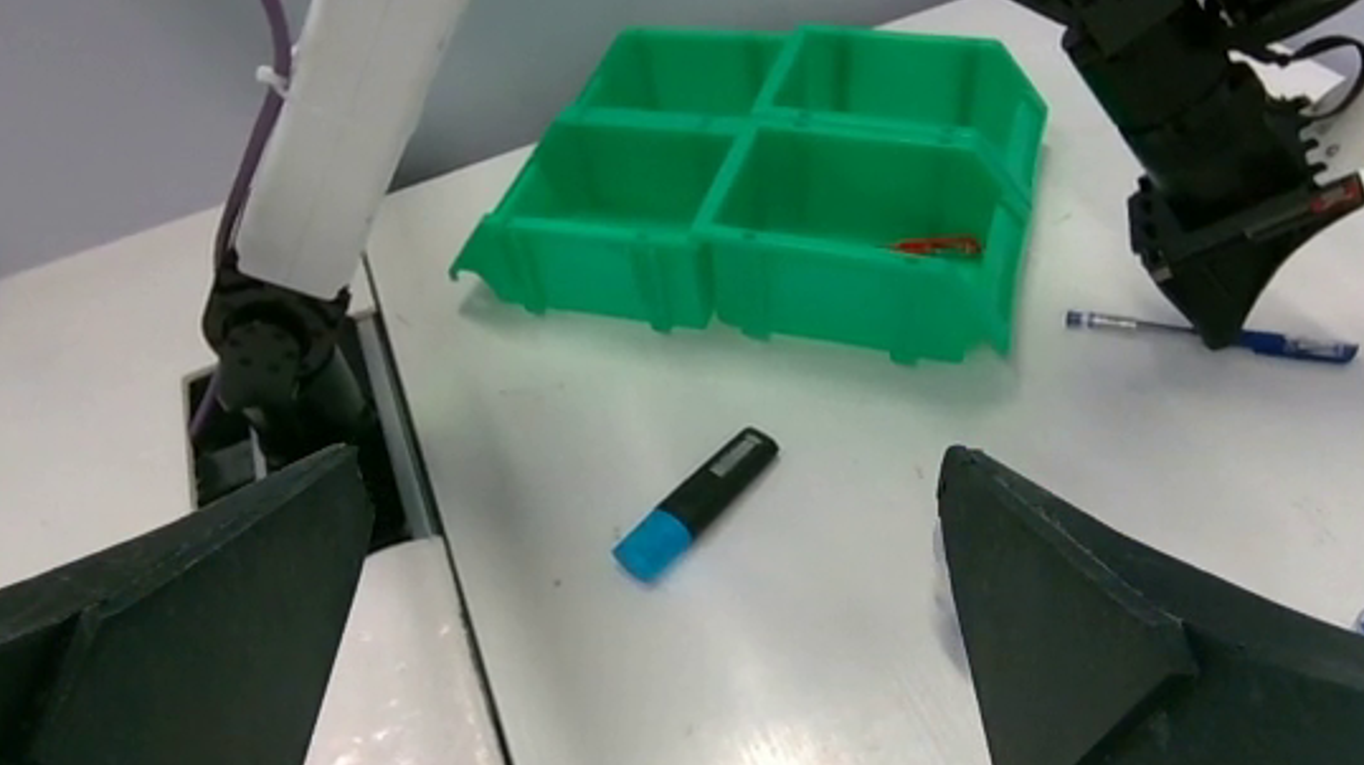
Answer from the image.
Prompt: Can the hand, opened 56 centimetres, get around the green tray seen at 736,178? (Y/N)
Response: Y

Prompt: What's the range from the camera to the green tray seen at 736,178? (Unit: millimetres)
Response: I'd say 587 millimetres.

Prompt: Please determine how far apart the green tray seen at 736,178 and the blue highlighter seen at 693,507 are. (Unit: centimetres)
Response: I get 20.0 centimetres.

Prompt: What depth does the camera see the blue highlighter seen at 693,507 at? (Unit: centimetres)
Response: It's 50.4 centimetres away.

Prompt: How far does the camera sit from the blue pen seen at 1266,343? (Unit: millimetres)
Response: 540 millimetres, roughly.

